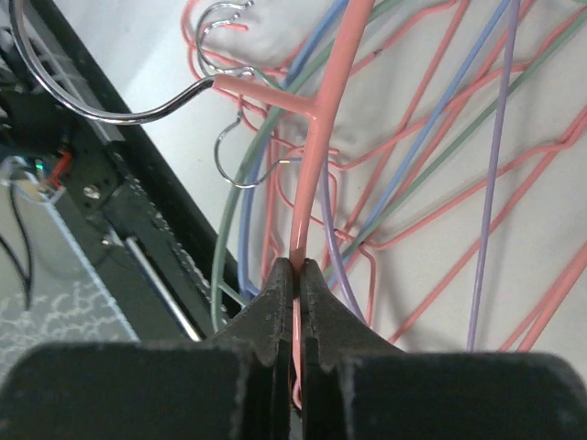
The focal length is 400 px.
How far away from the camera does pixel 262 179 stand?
0.324 m

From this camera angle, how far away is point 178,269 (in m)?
0.399

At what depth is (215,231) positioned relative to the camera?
0.376 meters

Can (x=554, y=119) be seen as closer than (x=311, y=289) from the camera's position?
No

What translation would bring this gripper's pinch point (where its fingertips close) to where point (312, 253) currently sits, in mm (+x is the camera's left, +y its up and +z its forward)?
(-14, -12, 190)

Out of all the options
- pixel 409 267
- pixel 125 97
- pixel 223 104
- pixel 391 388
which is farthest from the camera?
pixel 125 97

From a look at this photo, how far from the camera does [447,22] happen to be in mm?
269

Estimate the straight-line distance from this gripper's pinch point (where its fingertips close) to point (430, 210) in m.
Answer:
0.178

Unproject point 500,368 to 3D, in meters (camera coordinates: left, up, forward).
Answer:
(-0.017, -0.012, 0.032)

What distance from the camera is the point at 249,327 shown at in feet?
0.273

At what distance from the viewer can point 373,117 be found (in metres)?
0.300

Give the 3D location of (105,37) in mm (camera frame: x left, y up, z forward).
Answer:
(184, 180, 390)

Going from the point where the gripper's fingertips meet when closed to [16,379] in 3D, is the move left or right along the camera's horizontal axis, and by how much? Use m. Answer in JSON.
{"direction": "left", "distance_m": 0.025}

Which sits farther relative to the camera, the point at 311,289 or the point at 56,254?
the point at 56,254

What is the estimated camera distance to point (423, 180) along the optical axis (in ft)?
0.954

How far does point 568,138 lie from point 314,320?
0.825 feet

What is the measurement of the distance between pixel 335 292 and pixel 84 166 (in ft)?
0.950

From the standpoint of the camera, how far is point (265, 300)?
10.1 centimetres

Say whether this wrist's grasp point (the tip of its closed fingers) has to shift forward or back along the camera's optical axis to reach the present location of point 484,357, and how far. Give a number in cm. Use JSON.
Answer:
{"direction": "back", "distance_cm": 11.6}

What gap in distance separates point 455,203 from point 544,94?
90mm

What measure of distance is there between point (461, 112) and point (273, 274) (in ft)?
0.710

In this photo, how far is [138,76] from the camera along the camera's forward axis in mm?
382

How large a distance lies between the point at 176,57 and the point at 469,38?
0.810 feet

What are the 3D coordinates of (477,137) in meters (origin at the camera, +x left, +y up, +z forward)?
(-0.129, 0.058, 0.274)

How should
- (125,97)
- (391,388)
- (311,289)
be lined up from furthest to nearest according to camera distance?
(125,97)
(311,289)
(391,388)

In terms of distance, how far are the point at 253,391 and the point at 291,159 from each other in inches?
11.68
